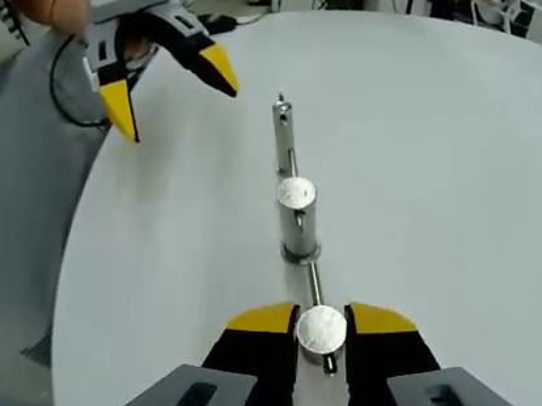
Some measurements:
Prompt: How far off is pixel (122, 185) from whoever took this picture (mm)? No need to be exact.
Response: around 241 millimetres

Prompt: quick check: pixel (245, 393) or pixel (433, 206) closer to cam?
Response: pixel (245, 393)

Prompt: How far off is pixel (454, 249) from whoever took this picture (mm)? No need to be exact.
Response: around 168 millimetres

